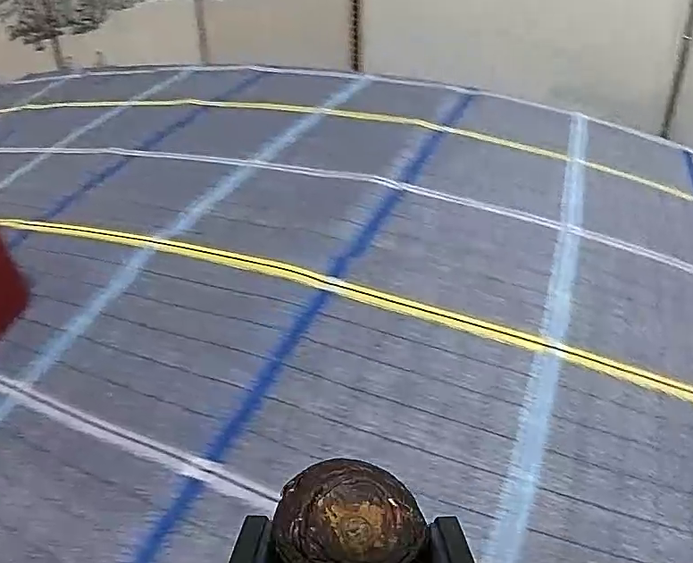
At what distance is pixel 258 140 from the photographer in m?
0.397

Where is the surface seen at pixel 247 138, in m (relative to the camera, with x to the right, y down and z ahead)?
(-0.073, -0.110, 0.403)

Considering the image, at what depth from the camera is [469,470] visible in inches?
6.91

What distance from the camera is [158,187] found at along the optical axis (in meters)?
0.346

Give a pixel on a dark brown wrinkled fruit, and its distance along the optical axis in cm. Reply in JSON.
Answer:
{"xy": [350, 536], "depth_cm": 9.9}

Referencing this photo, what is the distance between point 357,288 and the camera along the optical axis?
0.254 meters

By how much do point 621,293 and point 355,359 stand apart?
0.143 meters

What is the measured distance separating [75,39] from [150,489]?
4.811 ft

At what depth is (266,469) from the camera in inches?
6.95

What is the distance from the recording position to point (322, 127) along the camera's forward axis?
1.367 ft

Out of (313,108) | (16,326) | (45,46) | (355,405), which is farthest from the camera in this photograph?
(45,46)

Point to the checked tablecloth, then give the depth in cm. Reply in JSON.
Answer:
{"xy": [531, 340], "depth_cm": 22.6}

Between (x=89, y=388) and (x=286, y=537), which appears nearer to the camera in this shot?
(x=286, y=537)

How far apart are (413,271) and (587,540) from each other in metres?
0.150

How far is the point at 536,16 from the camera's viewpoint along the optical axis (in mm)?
709

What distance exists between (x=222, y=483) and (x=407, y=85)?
1.420 ft

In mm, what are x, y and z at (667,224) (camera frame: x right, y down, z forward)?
(208, -46, 315)

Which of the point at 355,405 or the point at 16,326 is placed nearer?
the point at 355,405

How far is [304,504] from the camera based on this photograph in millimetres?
105
